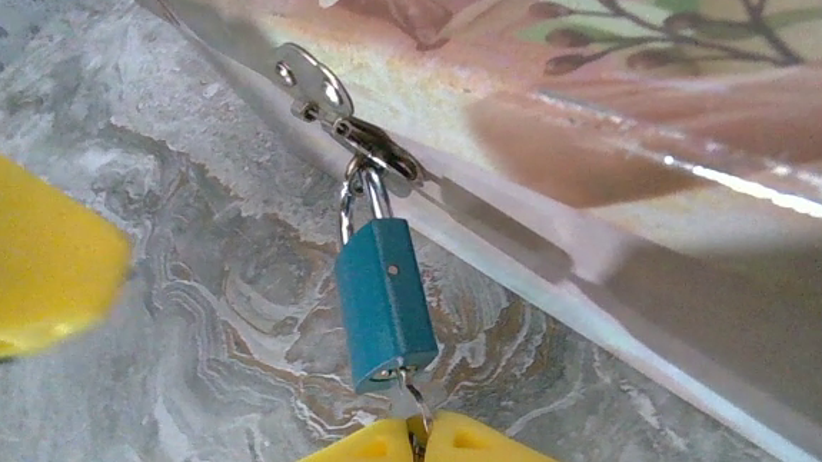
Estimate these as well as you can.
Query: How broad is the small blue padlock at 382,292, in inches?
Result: 0.6
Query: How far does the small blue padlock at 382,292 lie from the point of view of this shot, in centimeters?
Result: 9.0
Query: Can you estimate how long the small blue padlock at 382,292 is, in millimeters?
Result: 39
